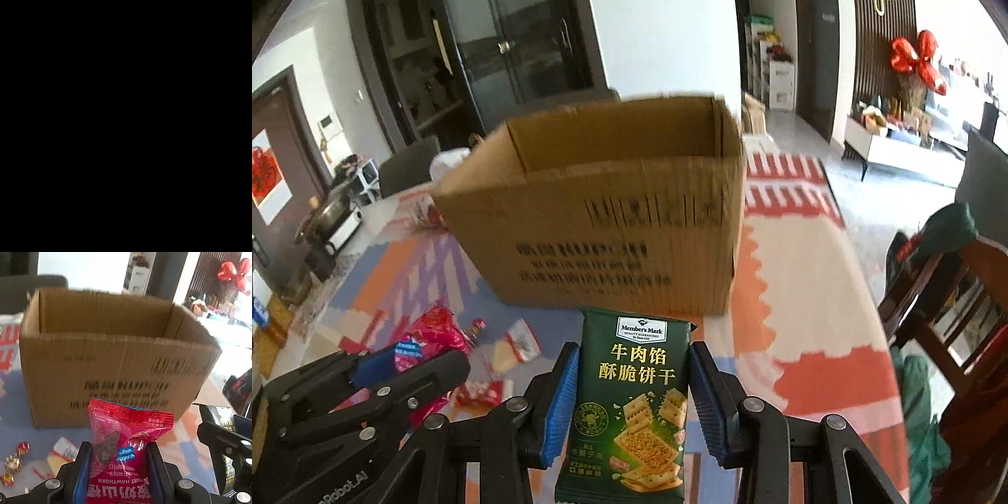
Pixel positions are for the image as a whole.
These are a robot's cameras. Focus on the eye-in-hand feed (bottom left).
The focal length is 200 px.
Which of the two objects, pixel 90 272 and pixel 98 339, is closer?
pixel 98 339

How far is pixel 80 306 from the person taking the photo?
0.929 ft

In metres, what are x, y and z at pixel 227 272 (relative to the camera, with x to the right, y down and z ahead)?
(1.266, -1.343, 1.964)

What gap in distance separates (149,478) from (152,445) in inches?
0.76

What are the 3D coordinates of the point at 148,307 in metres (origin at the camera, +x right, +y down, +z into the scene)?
(0.037, -0.118, 0.311)

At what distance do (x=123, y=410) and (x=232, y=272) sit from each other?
104.36 inches

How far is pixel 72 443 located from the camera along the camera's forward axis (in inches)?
9.54

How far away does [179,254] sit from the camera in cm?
243.3

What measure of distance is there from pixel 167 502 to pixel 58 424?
211mm

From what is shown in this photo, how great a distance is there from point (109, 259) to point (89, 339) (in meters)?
1.225

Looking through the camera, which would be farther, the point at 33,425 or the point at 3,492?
the point at 33,425

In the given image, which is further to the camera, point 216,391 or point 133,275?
point 133,275

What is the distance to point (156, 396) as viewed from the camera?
9.73 inches

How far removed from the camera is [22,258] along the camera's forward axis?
1000mm

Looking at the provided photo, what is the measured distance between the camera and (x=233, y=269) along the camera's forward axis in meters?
1.925

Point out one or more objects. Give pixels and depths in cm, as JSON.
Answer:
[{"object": "open corrugated cardboard box", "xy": [107, 359], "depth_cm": 19.0}]

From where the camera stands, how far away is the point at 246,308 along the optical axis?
256.6 cm

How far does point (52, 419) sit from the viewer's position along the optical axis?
235 mm
